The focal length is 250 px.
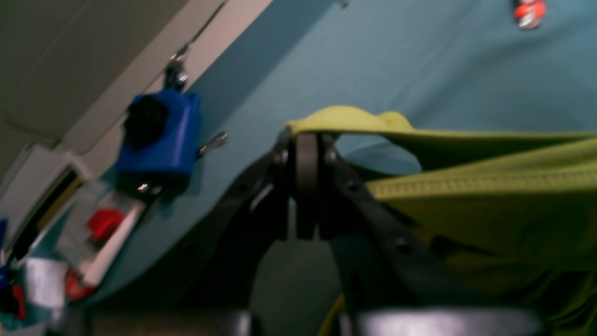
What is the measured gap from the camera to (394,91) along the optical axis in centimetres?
32.1

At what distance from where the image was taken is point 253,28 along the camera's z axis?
1.279ft

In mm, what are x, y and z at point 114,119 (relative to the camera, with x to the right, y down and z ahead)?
(-308, -84, 410)

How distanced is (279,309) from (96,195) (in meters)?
0.325

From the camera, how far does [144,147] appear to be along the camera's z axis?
0.331 meters

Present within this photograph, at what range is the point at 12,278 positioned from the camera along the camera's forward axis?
1.252 ft

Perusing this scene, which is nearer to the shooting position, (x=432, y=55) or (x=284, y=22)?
(x=432, y=55)

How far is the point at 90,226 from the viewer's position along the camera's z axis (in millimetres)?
343

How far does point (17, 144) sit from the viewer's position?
1.237 feet

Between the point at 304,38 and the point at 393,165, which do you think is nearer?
the point at 393,165

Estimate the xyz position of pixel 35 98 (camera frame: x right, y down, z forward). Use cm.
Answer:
(-38.9, -10.4, 36.0)

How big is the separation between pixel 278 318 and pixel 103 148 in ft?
1.226

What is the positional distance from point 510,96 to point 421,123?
0.103 metres

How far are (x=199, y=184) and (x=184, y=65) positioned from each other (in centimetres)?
19.7

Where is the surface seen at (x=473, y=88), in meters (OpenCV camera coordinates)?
(0.203, -0.098, 0.302)

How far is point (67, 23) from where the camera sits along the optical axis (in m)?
0.331

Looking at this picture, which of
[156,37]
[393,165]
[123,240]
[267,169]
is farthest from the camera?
[156,37]

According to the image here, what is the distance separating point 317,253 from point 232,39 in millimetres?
341

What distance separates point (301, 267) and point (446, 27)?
35.5 cm

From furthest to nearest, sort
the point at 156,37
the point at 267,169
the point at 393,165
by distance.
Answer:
the point at 156,37, the point at 393,165, the point at 267,169

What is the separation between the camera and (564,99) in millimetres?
278

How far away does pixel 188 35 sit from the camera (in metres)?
0.413

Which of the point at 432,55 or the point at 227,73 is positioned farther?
the point at 227,73
